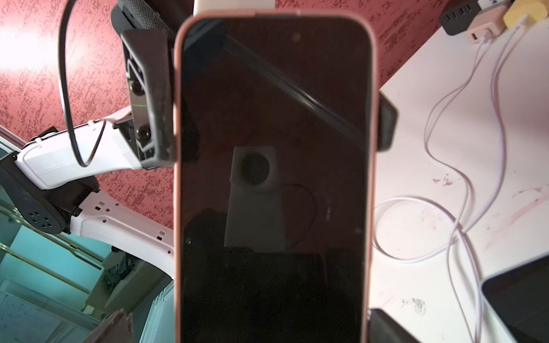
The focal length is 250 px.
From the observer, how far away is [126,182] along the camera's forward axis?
0.68 metres

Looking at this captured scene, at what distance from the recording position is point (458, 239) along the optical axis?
0.947 feet

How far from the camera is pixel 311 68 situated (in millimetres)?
86

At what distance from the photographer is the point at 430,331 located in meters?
0.25

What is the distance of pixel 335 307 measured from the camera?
0.305 ft

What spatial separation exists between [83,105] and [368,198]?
729 mm

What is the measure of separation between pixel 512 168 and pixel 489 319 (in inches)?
6.00

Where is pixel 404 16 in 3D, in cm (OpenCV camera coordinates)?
(28.8, -32.6, 61.7)

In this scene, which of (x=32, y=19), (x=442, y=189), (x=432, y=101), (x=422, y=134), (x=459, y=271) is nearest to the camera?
(x=459, y=271)

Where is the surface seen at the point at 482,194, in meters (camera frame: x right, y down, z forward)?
(0.225, 0.025, 0.301)

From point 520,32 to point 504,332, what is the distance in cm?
39.1

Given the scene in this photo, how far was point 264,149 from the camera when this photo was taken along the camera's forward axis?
0.09 metres

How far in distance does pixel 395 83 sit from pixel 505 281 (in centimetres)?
43.0

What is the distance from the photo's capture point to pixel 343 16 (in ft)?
0.28

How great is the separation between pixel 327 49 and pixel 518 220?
289mm

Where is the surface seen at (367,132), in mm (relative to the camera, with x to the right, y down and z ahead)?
(32, -13, 93)

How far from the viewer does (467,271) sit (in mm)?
265

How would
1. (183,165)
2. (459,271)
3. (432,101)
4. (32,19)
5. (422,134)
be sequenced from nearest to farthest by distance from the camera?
1. (183,165)
2. (459,271)
3. (422,134)
4. (432,101)
5. (32,19)

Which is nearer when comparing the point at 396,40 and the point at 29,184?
the point at 29,184

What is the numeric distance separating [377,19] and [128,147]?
606 millimetres

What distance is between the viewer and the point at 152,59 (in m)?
0.09

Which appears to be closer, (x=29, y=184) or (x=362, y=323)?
(x=362, y=323)

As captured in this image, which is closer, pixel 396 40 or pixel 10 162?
pixel 10 162
